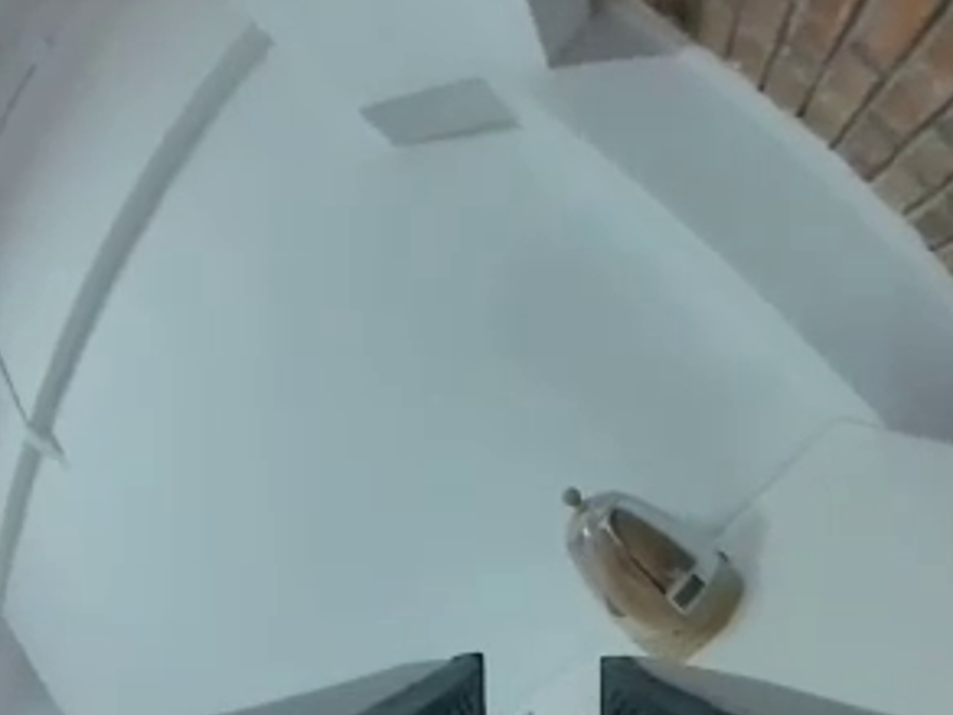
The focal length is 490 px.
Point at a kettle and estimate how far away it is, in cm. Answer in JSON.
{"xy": [670, 586], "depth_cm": 53.5}
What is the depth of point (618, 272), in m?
0.750
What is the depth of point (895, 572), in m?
0.344
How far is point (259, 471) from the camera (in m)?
0.930
